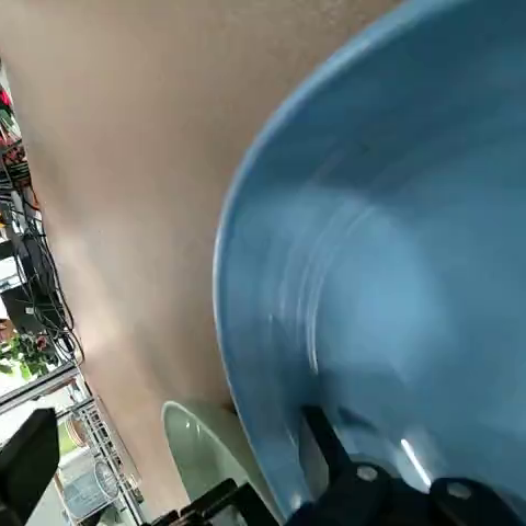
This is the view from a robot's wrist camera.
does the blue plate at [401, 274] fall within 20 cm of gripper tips yes
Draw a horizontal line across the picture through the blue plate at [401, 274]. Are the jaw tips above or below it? below
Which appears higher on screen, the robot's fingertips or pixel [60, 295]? pixel [60, 295]
